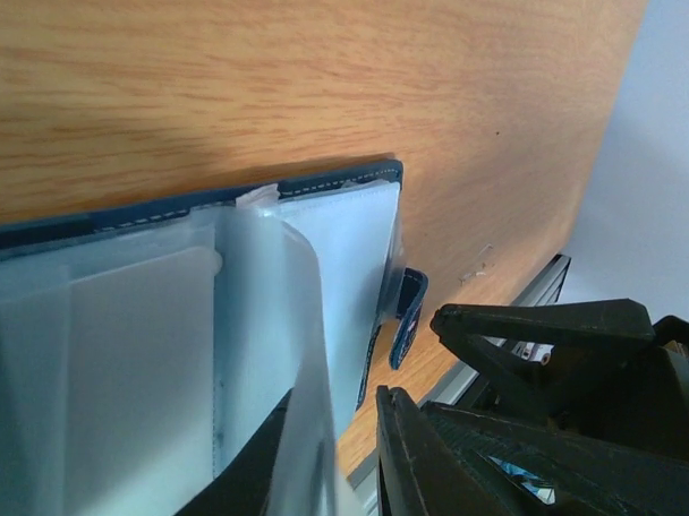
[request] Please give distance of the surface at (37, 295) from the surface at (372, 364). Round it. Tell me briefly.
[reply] It's about 14 cm.
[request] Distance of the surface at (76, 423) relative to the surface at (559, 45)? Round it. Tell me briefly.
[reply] They're about 29 cm apart.
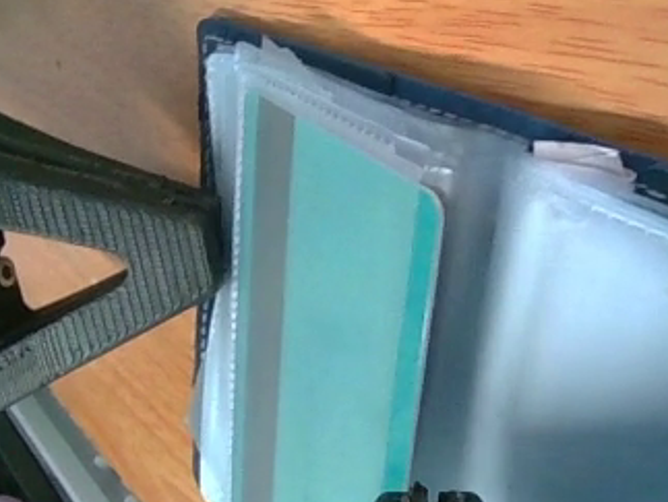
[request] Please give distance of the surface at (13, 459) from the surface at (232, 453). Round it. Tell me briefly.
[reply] It's about 23 cm.
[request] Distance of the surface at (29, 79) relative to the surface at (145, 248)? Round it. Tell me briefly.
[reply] They're about 14 cm apart.
